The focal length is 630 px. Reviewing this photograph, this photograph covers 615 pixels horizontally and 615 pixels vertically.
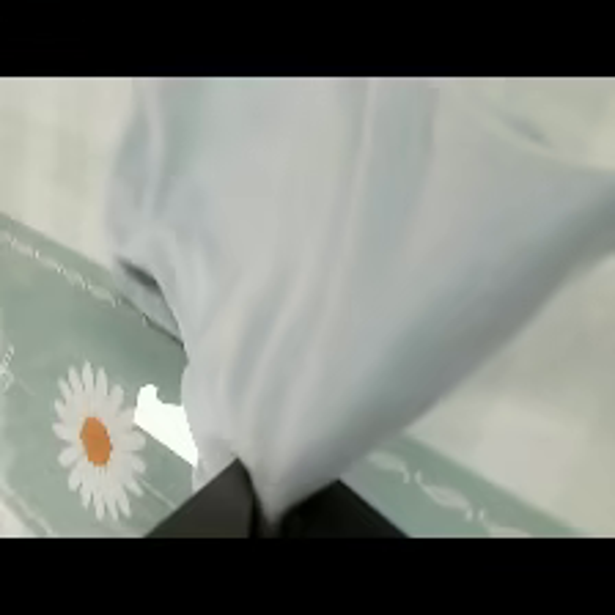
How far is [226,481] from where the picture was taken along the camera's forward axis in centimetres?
16.3

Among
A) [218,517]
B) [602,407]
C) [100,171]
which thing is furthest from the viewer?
[100,171]

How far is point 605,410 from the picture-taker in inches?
9.68

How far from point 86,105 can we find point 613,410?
1.182ft

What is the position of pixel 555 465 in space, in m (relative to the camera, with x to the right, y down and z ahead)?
(0.121, 0.052, 0.264)

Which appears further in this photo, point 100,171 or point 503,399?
point 100,171

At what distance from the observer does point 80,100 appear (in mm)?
423

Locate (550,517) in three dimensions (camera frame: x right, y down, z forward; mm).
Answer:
(121, 75, 270)

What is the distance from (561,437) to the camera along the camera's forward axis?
0.259m

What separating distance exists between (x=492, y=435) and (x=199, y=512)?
17.7 cm

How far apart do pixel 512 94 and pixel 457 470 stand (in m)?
0.163

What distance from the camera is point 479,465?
0.285 meters

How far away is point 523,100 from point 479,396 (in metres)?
0.123

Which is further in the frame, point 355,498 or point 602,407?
point 602,407

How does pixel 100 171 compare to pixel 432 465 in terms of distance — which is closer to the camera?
pixel 432 465

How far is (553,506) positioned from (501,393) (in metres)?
0.052

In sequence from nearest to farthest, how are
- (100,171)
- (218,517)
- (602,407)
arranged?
(218,517) < (602,407) < (100,171)

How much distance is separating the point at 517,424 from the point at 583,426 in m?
0.026

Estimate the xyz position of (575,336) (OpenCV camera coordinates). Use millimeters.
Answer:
(121, -2, 248)

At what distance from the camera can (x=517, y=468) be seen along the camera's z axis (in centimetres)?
27.4

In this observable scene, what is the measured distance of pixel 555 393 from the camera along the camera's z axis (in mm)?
257

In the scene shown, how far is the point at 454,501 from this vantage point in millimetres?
295

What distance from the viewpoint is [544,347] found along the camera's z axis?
257mm
